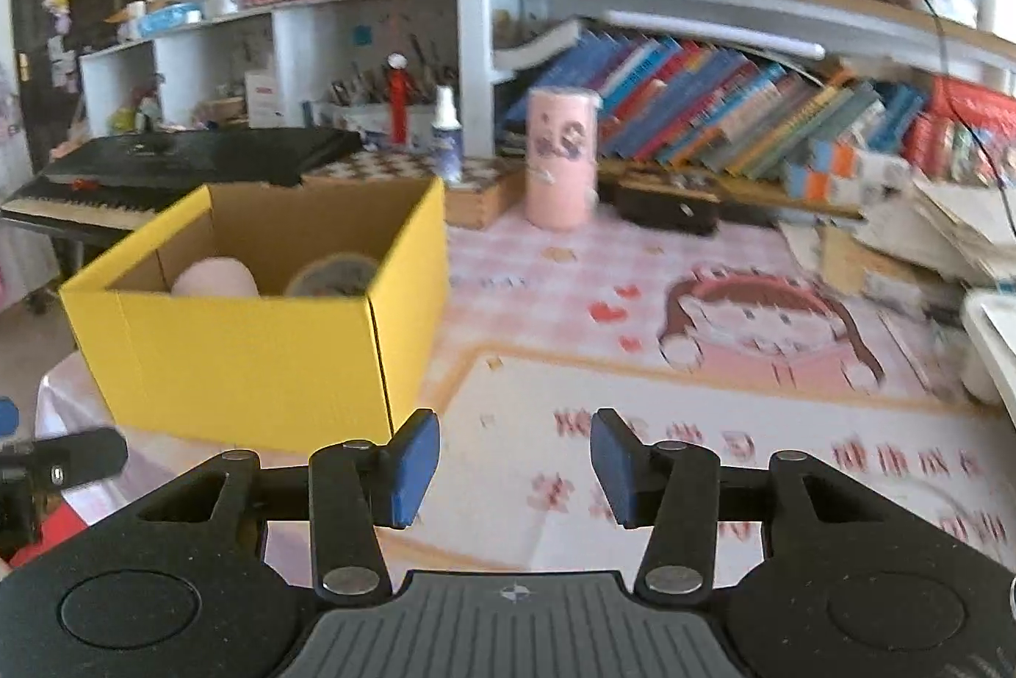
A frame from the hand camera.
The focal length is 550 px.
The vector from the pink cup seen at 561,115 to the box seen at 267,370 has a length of 0.438m.
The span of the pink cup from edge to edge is 0.080m.
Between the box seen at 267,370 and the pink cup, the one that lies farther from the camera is the pink cup.
